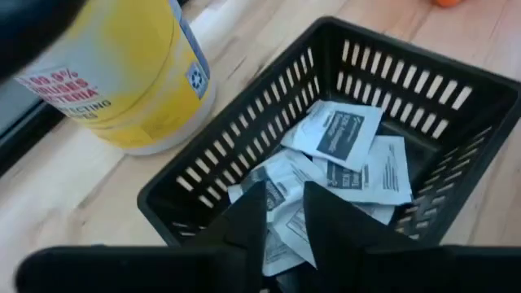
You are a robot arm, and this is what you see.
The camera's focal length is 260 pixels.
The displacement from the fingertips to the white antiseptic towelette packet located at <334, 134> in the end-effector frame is 4 cm right, 1 cm up and 7 cm forward.
